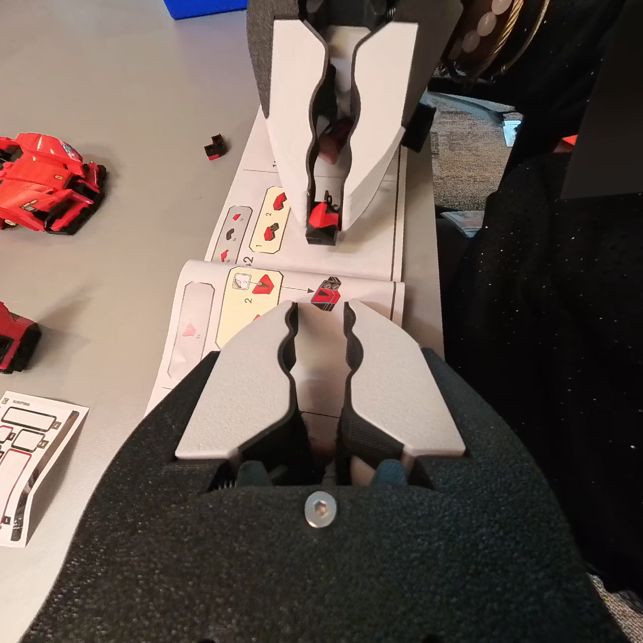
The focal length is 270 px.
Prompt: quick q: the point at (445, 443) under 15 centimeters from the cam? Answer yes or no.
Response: Yes.

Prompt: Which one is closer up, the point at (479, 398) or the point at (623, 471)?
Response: The point at (479, 398).

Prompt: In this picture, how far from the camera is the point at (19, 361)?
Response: About 15.3 centimeters.

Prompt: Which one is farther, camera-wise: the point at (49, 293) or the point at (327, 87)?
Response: The point at (49, 293).

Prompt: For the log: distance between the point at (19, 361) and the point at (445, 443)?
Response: About 22.0 centimeters.

